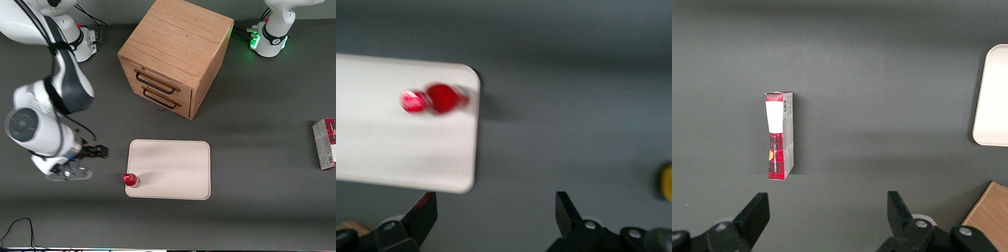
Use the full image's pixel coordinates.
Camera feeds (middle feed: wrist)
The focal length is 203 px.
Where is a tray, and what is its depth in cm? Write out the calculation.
Pixel: (394, 152)
Edges: (399, 186), (409, 60)
Span in pixels = √((409 - 399)² + (186 - 60)²) = 126 px
Physical span ≈ 27.3 cm
Depth = focal length · physical span / span in pixels = 203 · 27.3 / 126 = 44.0 cm
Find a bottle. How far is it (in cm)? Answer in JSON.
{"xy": [435, 98], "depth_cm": 27.3}
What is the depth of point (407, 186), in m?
0.451
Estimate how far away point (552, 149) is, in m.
0.425
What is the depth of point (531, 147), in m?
0.426
